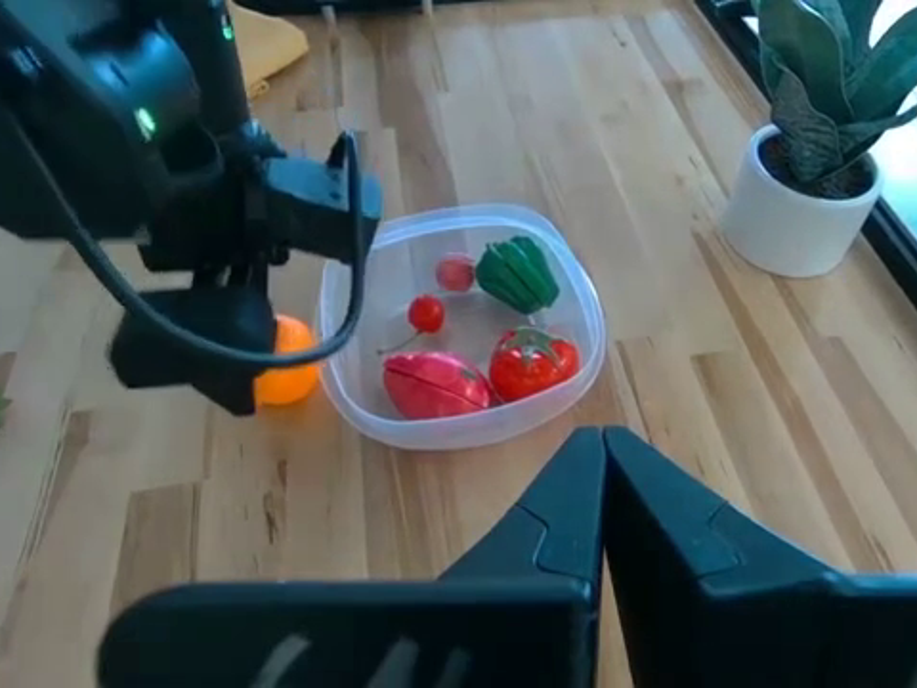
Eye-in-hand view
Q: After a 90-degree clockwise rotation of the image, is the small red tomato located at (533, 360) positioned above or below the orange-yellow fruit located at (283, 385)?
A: below
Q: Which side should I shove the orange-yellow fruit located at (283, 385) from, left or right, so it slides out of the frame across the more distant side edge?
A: left
